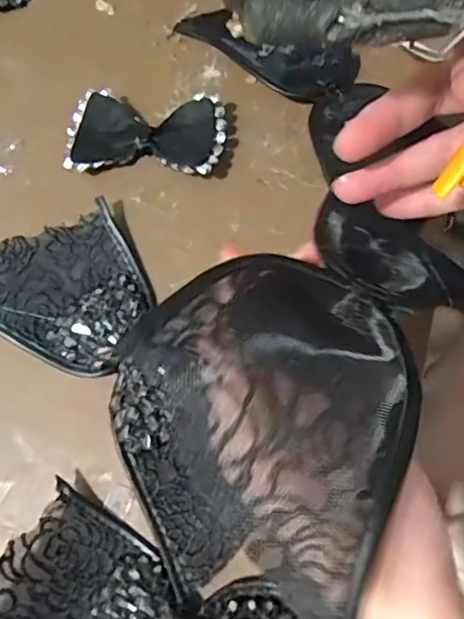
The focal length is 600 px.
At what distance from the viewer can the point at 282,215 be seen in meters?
0.347

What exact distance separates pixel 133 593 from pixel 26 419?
0.104 metres

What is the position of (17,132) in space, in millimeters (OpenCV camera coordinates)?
(-137, -114, 379)

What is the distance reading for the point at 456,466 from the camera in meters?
0.395

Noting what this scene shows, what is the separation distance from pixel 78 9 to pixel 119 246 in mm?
190

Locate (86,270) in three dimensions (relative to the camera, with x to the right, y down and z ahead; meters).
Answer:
(-0.083, -0.024, 0.342)

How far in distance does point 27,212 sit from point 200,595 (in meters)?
0.228

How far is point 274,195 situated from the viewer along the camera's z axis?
35.1 centimetres

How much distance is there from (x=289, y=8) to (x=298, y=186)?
19.7cm

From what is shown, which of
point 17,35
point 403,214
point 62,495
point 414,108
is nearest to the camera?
point 414,108

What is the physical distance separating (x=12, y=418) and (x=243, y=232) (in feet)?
0.528

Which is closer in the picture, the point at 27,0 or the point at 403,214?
the point at 403,214

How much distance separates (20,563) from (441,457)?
263 mm

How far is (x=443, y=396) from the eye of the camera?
41.3cm

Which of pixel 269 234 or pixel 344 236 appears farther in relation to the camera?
pixel 269 234

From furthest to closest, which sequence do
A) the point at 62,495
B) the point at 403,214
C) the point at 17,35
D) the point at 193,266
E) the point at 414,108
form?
1. the point at 17,35
2. the point at 193,266
3. the point at 62,495
4. the point at 403,214
5. the point at 414,108

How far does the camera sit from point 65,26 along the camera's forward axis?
0.403 metres

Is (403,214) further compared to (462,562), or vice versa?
(462,562)

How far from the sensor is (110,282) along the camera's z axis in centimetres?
33.7

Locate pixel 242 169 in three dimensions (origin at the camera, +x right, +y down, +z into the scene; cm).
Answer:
(0.6, -8.7, 35.8)

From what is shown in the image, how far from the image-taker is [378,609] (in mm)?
183

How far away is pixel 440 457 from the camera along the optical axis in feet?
1.323

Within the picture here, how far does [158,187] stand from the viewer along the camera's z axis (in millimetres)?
356
